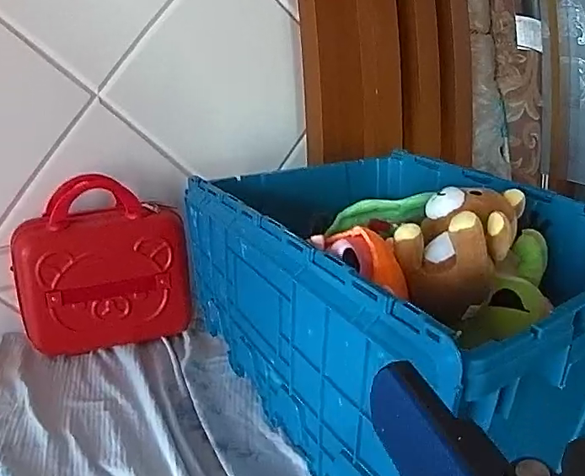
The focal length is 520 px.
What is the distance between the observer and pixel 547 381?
1.283 ft

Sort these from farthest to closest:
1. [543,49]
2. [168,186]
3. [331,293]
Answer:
[543,49]
[168,186]
[331,293]

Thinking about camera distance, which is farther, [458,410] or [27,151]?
[27,151]

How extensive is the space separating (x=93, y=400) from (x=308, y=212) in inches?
17.98

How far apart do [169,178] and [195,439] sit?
0.54 m

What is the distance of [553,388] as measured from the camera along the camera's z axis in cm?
40.9

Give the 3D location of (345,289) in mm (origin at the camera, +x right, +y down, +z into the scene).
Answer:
(43, 41, 411)

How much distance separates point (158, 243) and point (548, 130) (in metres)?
1.27

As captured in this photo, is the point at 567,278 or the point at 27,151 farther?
the point at 27,151

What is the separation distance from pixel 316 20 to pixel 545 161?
93.6cm

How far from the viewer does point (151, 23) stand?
2.934 ft

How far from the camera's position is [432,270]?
49.1 cm

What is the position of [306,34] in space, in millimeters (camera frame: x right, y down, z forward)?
(43, -410, 1005)

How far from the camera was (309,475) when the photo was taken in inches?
22.70

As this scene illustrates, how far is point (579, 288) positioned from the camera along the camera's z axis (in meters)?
0.59

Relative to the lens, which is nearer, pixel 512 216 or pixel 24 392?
pixel 512 216

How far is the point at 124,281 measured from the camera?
2.651 ft

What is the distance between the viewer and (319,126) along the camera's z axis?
3.442 ft

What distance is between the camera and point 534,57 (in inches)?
52.11

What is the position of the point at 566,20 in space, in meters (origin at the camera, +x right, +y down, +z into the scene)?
(0.927, -0.650, 1.393)

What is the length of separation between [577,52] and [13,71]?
1573 millimetres

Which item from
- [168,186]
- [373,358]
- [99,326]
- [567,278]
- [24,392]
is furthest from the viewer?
[168,186]

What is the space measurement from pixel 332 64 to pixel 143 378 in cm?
70.1
